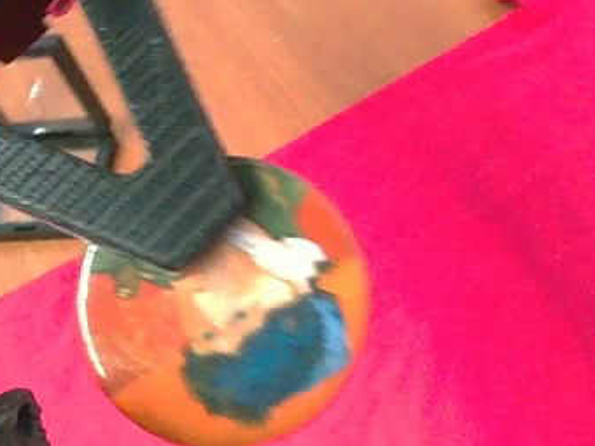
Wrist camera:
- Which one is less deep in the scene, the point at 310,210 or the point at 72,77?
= point at 310,210
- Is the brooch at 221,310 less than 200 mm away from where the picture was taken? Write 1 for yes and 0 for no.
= 1
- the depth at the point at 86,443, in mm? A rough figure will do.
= 309
